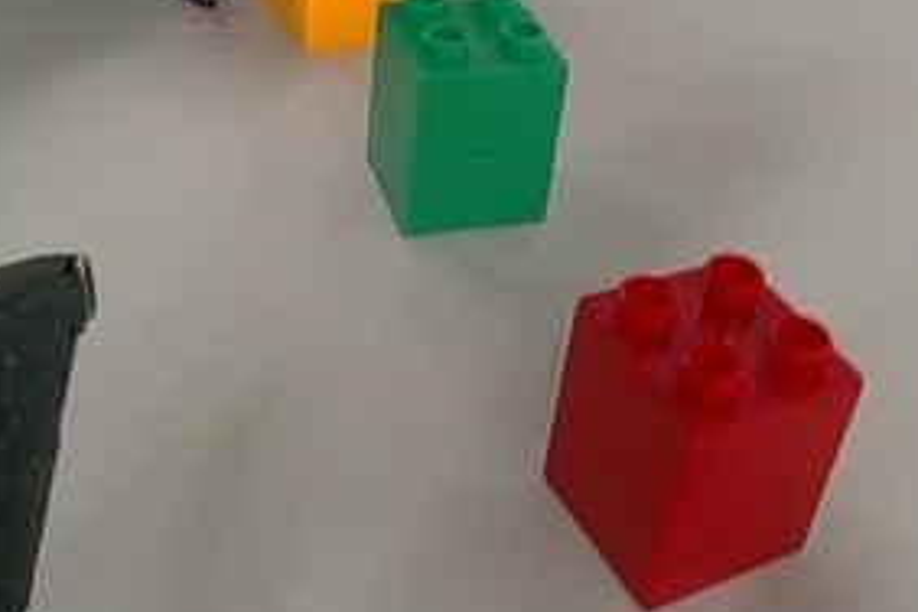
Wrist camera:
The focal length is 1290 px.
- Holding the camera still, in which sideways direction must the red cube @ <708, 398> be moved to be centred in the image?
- Left
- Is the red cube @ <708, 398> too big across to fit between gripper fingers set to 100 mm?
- No
